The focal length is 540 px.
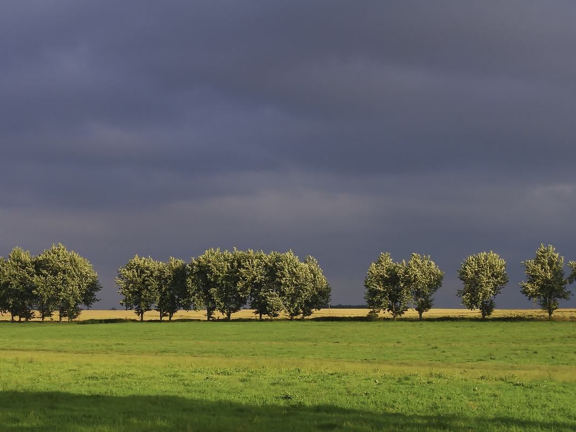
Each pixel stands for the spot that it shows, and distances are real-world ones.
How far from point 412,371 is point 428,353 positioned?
75.1 ft

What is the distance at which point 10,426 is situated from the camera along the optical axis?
19013 mm

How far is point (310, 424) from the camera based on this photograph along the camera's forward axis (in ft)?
64.0

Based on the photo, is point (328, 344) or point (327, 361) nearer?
point (327, 361)

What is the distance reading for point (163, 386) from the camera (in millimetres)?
29776

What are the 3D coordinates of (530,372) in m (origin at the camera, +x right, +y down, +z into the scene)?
(17.34, 11.24, 38.35)

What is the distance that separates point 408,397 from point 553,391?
936 centimetres

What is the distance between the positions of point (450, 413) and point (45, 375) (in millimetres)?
25802

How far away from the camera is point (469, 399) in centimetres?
2563

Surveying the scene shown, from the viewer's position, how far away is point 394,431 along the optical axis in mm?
18232

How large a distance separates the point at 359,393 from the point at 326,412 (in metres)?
5.43

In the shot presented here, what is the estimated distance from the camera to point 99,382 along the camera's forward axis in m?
31.7

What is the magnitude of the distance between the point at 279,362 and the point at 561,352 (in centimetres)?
3621

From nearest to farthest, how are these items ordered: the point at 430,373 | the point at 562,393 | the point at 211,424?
the point at 211,424, the point at 562,393, the point at 430,373

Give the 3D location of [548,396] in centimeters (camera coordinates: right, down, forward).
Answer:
(1331, 922, 2740)

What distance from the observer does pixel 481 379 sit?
34.3 metres

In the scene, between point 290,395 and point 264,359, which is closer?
point 290,395

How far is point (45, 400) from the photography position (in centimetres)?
2482

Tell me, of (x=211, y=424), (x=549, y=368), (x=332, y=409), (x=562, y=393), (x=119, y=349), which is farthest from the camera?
(x=119, y=349)

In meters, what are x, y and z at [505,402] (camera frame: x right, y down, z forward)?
(10.09, 8.66, 24.88)

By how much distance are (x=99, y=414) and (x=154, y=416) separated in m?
2.27

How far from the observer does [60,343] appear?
250ft

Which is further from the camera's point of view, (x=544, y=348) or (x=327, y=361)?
(x=544, y=348)
